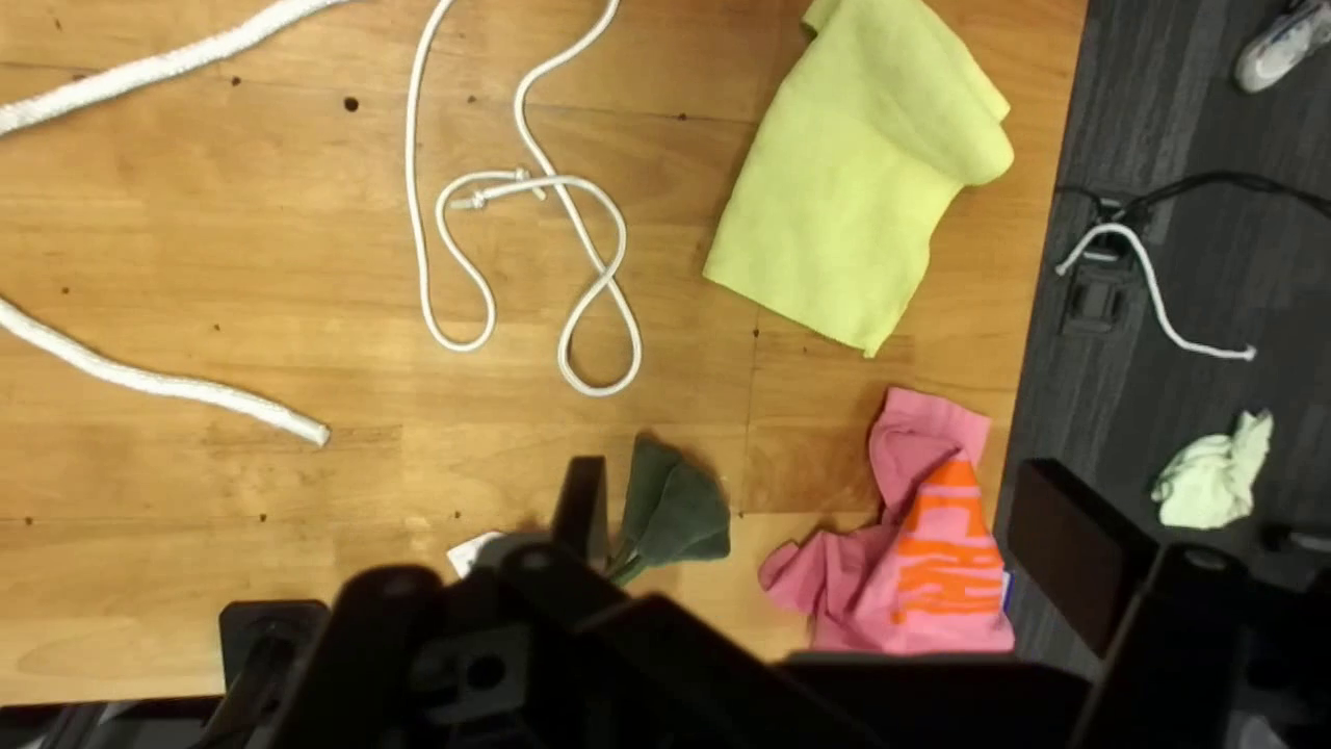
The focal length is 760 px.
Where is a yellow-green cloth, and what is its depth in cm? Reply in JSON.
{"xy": [852, 188], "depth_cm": 56.6}
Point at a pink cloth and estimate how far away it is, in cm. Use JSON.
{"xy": [941, 562], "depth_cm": 58.4}
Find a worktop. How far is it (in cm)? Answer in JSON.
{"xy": [199, 251], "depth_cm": 51.1}
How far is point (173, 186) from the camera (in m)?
0.499
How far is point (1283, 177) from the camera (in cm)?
168.0
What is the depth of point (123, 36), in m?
0.474
